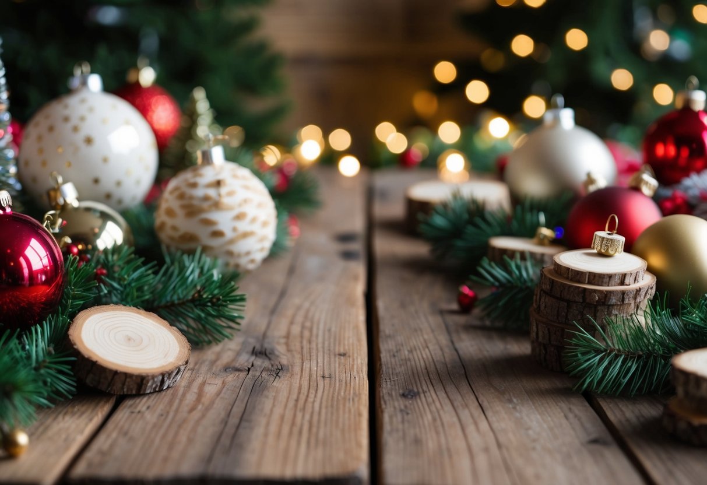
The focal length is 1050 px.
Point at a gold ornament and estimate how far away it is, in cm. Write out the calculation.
Location: (557, 157)
Edges: (503, 176), (602, 141)
Size in pixels = √((602 - 503)² + (176 - 141)²) = 105 px
True size ≈ 7.6 cm
Depth = focal length · true size / size in pixels = 1050 · 7.6 / 105 = 76.0 cm
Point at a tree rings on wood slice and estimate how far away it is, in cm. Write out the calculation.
Location: (128, 350)
Edges: (69, 336), (187, 362)
Size in pixels = √((187 - 69)² + (362 - 336)²) = 121 px
True size ≈ 6.6 cm
Depth = focal length · true size / size in pixels = 1050 · 6.6 / 121 = 57.3 cm
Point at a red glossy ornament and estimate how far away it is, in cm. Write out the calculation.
Location: (608, 206)
Edges: (565, 225), (657, 204)
Size in pixels = √((657 - 565)² + (225 - 204)²) = 94 px
True size ≈ 6.0 cm
Depth = focal length · true size / size in pixels = 1050 · 6.0 / 94 = 67.0 cm
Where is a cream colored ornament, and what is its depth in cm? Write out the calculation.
Location: (90, 146)
Edges: (27, 126), (156, 168)
Size in pixels = √((156 - 27)² + (168 - 126)²) = 136 px
True size ≈ 9.3 cm
Depth = focal length · true size / size in pixels = 1050 · 9.3 / 136 = 71.8 cm
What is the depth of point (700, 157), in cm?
71.7
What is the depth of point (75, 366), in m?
0.558
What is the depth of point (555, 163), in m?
0.756
